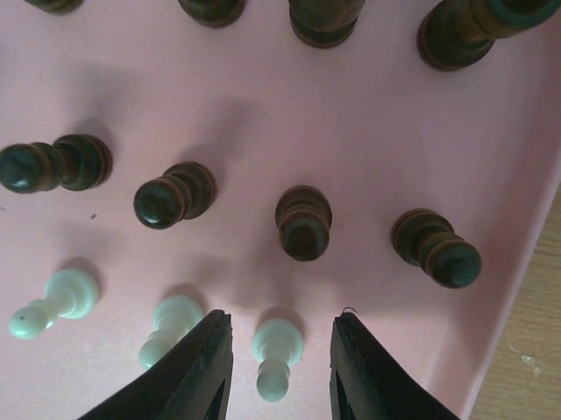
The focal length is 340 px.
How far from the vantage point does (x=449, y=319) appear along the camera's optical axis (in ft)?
0.34

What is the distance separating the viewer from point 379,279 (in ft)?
0.33

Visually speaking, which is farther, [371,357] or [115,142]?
[115,142]

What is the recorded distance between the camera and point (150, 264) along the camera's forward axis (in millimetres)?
105

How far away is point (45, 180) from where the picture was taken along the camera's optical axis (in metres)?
0.08

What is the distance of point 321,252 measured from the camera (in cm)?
7.4

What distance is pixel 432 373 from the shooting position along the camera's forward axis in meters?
0.11

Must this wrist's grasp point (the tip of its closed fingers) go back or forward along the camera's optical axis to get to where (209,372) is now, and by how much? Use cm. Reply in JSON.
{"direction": "back", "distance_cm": 2.5}

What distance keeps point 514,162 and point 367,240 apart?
4.4cm

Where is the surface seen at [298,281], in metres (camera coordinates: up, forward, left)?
(-0.021, 0.103, -0.005)

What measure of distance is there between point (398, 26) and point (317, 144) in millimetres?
36

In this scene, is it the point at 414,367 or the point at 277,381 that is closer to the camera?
the point at 277,381

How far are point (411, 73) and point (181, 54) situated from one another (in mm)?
61

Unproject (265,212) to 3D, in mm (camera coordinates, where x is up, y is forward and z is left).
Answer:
(-1, 99, 5)

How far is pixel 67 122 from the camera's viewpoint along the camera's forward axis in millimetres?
97

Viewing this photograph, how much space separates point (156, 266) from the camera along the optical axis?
4.12 inches

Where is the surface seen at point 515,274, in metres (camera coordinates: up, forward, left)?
(-0.016, 0.086, -0.059)

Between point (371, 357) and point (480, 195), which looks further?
point (480, 195)

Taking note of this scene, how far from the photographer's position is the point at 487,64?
0.09m

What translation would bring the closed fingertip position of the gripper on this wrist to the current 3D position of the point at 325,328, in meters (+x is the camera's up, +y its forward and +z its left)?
(-0.003, 0.010, -0.013)

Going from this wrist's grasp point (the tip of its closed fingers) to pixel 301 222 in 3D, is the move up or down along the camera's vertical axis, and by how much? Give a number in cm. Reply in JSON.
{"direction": "up", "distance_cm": 3.1}

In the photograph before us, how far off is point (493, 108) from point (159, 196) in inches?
3.43

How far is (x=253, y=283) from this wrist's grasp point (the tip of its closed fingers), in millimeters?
17

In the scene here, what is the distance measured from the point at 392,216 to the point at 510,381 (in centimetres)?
6.8
